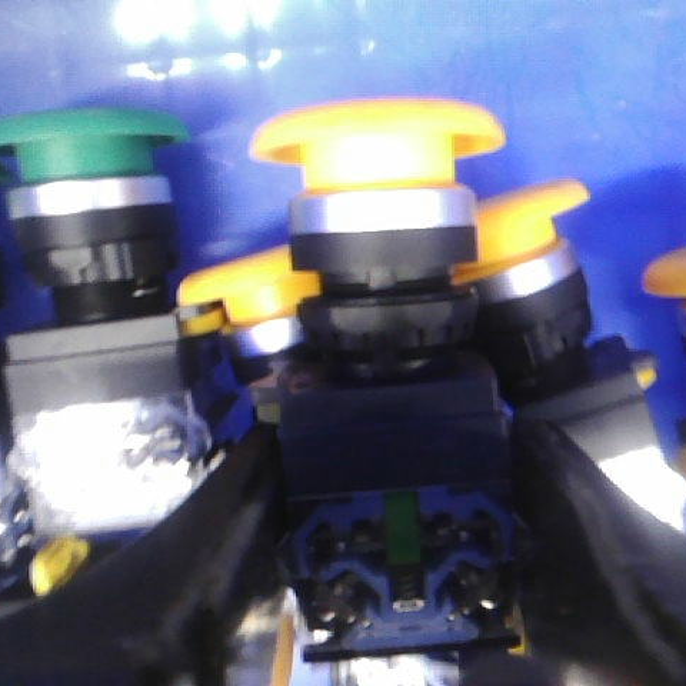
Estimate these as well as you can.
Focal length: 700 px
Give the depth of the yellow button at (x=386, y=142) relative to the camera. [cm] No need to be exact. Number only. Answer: 10
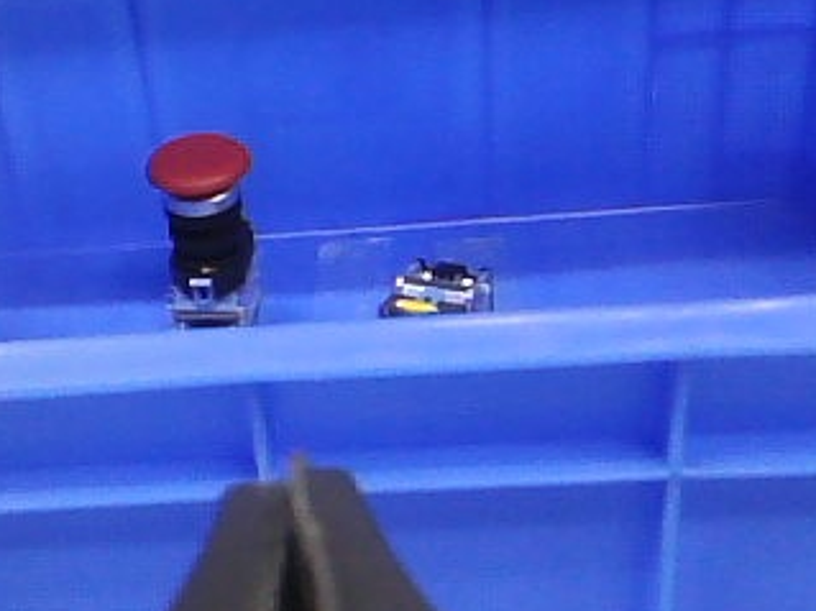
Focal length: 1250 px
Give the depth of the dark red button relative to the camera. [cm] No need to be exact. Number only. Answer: 45
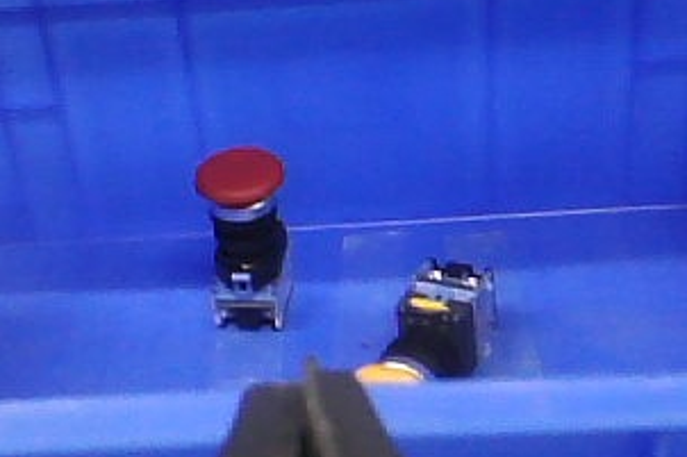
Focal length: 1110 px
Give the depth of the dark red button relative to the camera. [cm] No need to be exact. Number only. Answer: 46
